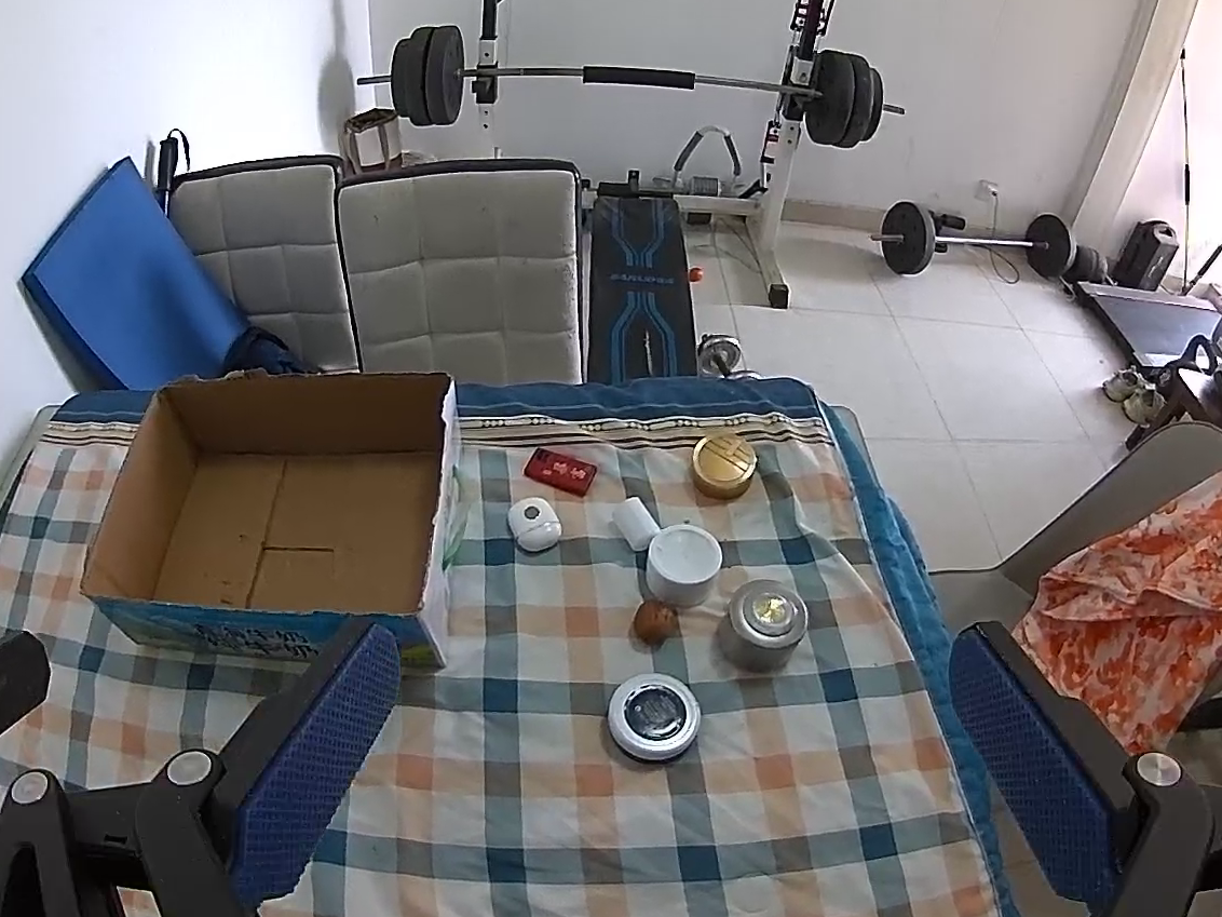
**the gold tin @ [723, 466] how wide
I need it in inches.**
2.4 in

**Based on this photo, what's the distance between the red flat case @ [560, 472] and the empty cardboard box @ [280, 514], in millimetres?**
238 mm

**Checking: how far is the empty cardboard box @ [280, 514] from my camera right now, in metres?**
0.461 m

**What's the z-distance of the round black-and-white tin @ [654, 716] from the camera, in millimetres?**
425 mm

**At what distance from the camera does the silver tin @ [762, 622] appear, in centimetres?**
47.6 cm

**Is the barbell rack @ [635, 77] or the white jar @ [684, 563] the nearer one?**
the white jar

